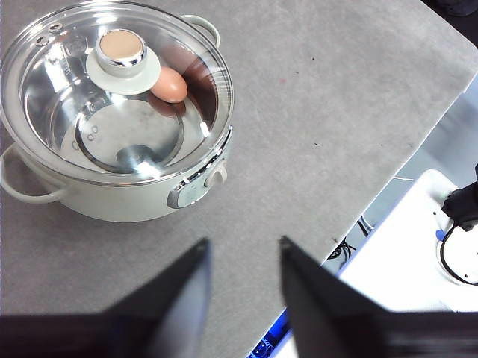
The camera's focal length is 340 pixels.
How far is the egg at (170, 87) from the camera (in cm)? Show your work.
Real span ≈ 4.4 cm
Opposite edges: (164, 101), (178, 72)
Span in pixels = sqrt((178 - 164)^2 + (101 - 72)^2) = 32 px
Distance = focal length * real span / span in pixels = 340 * 4.4 / 32 = 46.8 cm
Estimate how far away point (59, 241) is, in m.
0.41
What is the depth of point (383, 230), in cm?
56.8
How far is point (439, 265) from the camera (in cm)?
54.5
